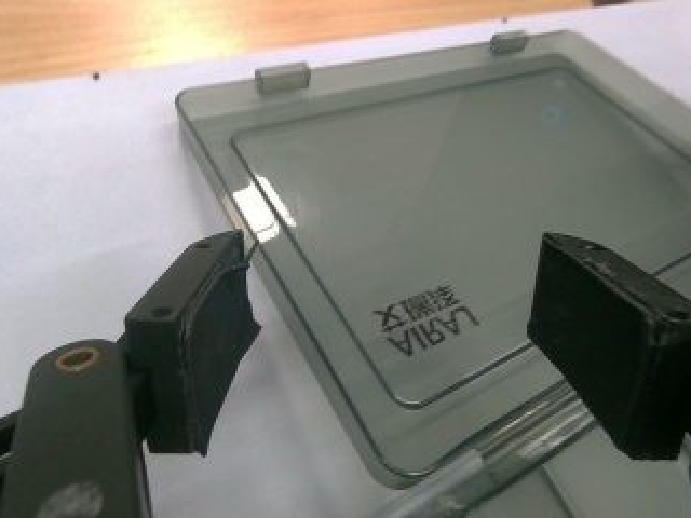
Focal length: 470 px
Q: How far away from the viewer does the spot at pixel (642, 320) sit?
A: I'd estimate 63 mm.
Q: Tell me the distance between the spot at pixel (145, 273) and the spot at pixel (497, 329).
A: It comes to 107 mm.
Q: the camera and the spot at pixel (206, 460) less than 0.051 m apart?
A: no
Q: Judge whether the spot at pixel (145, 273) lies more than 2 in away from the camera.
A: yes
